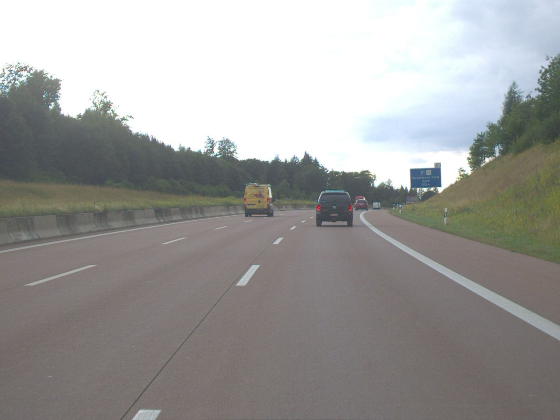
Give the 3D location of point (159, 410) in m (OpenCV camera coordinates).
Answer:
(-0.85, 1.41, 8.51)

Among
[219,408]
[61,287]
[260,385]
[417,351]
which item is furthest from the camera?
[61,287]

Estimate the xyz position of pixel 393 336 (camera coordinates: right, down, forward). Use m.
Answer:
(1.23, 1.36, 13.00)

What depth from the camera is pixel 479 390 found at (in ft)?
30.5

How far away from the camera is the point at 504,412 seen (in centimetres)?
840

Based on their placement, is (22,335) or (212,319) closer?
(22,335)

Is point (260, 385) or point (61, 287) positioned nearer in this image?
point (260, 385)

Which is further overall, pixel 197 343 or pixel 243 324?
pixel 243 324

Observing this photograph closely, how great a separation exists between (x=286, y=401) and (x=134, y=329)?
4.89 meters

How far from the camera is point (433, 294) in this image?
1831 cm

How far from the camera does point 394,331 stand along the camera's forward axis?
43.8 feet

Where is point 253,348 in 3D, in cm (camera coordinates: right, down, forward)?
(-26, 136, 1190)

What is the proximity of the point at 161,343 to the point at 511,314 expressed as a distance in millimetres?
5286

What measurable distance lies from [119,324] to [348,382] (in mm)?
5003

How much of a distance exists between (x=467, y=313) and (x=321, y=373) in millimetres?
5619

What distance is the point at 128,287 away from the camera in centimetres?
1938

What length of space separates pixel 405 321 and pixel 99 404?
6408mm

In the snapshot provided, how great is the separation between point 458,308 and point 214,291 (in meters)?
4.24

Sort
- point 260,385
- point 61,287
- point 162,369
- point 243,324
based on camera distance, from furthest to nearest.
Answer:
point 61,287 > point 243,324 > point 162,369 > point 260,385

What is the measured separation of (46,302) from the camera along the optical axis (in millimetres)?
16720

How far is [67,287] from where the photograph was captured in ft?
62.8

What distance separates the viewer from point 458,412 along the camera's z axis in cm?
838

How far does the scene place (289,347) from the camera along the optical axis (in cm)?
1197
